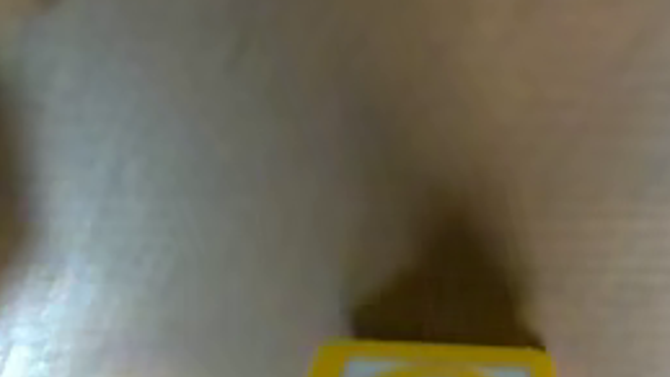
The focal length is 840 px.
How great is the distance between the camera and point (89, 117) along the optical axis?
10.4 cm

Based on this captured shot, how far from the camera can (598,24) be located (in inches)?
3.28

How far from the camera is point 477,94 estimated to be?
0.297 ft

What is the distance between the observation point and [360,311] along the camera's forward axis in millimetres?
109

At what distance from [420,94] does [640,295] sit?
0.04 m

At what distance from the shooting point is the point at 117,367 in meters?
0.12

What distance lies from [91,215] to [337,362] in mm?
39

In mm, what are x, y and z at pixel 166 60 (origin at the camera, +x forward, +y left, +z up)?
(98, 19, 15)

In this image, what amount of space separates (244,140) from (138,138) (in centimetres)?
1.4

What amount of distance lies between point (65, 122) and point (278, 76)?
29mm

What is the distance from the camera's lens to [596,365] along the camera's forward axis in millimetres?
104

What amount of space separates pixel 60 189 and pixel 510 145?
58 mm

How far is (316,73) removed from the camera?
3.70 inches

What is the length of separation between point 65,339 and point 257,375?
0.03 m

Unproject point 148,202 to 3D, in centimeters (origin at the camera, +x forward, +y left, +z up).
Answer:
(10.8, 2.3, -0.2)

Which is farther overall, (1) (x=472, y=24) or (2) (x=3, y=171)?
(2) (x=3, y=171)

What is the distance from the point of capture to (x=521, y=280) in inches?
3.96

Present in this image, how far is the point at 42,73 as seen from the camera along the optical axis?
4.05 inches

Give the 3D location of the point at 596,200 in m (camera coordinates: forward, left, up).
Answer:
(0.093, -0.030, -0.001)
